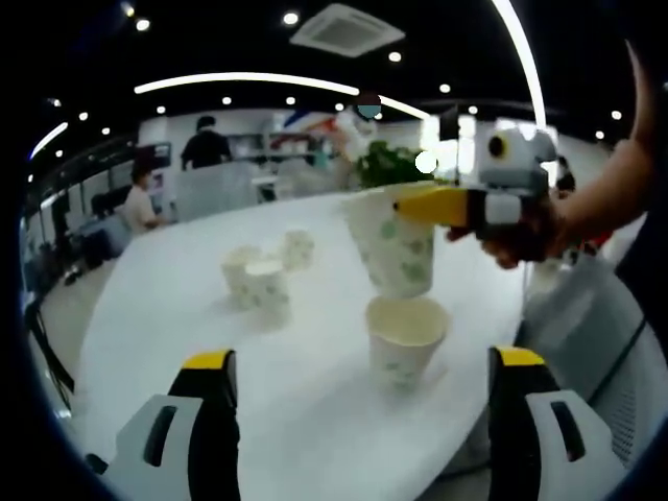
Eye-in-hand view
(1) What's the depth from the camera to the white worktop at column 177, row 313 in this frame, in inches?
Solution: 10.9 inches
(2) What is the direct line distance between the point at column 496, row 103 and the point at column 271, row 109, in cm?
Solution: 500.8 centimeters
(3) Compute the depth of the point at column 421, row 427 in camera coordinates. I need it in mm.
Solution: 157 millimeters
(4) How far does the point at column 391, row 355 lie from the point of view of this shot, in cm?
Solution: 17.5 centimeters
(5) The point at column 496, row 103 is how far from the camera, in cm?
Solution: 307.4 centimeters
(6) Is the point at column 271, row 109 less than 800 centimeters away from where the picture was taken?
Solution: yes
